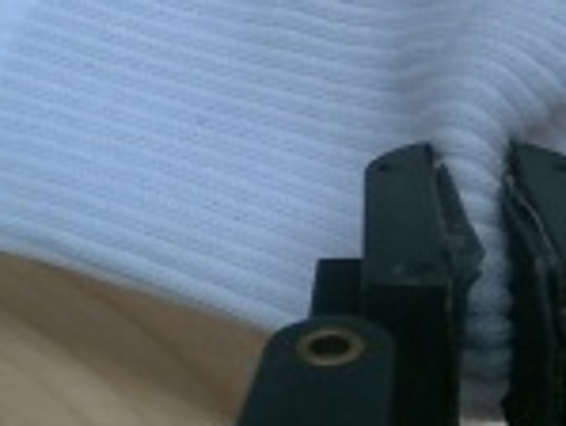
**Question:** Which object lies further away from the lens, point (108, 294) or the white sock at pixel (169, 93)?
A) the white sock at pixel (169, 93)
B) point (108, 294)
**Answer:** B)

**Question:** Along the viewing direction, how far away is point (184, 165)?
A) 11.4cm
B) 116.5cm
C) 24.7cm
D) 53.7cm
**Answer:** A)

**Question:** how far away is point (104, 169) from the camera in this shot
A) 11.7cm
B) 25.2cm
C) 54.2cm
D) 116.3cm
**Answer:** A)

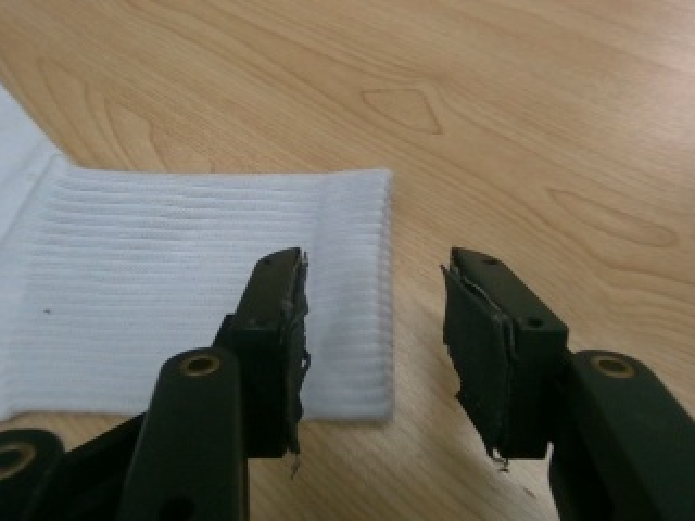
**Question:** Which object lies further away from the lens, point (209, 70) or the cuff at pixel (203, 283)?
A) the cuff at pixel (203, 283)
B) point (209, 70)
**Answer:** B)

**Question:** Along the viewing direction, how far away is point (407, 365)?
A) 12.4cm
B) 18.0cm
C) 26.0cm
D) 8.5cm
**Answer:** A)

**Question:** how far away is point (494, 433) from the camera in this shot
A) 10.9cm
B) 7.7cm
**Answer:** B)

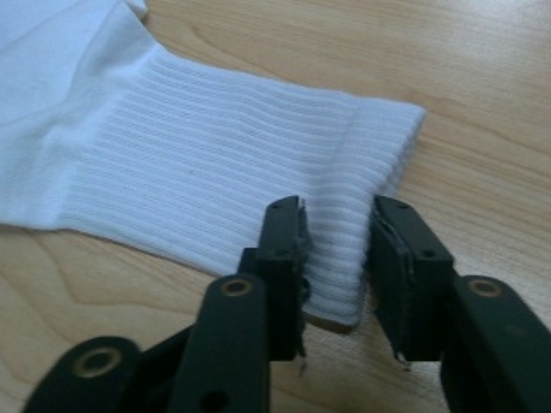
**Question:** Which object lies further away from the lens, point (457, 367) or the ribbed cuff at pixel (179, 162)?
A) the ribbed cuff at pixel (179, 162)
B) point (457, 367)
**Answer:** A)

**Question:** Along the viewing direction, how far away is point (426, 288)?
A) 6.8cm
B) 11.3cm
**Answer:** A)

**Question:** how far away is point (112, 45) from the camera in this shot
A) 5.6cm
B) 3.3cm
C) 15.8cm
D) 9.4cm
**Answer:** C)

